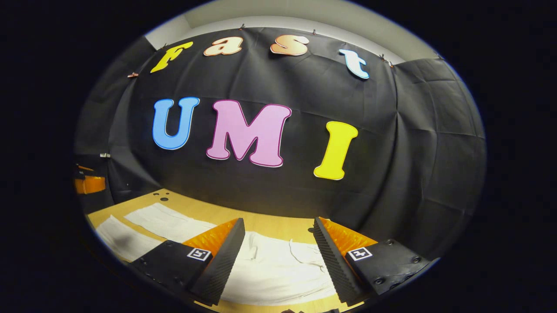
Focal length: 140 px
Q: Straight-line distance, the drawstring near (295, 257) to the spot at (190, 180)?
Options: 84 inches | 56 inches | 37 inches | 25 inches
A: 25 inches
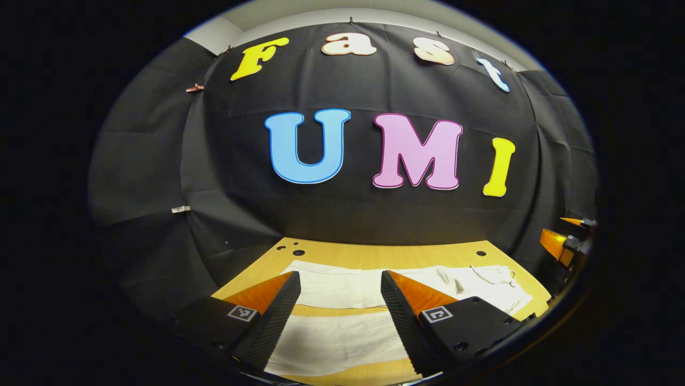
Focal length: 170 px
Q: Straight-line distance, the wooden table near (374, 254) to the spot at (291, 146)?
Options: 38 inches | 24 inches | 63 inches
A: 24 inches
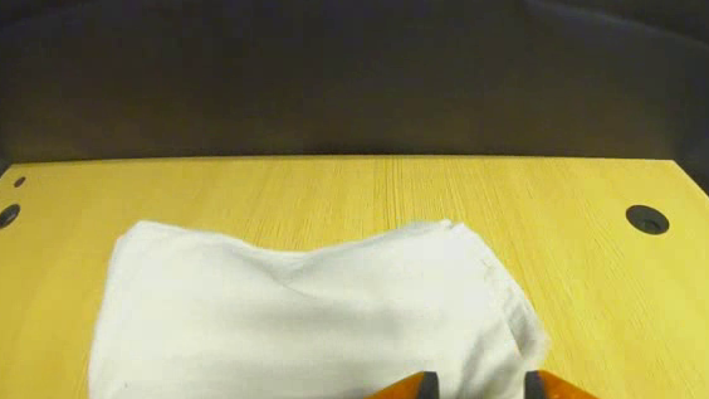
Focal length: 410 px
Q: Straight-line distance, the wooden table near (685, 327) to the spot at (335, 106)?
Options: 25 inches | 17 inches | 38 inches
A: 17 inches
